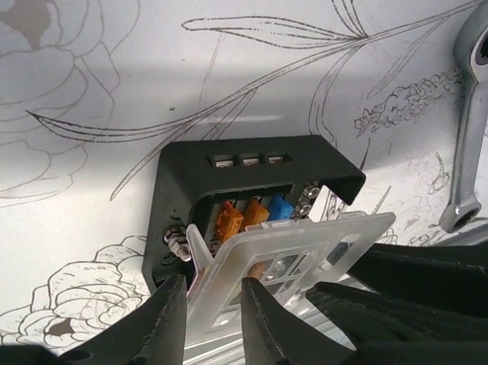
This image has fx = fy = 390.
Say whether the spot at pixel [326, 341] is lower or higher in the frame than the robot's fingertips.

lower

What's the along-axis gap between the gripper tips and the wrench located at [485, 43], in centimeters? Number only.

10.7

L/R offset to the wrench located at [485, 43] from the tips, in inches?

right by 5.3

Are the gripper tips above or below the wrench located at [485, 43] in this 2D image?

below

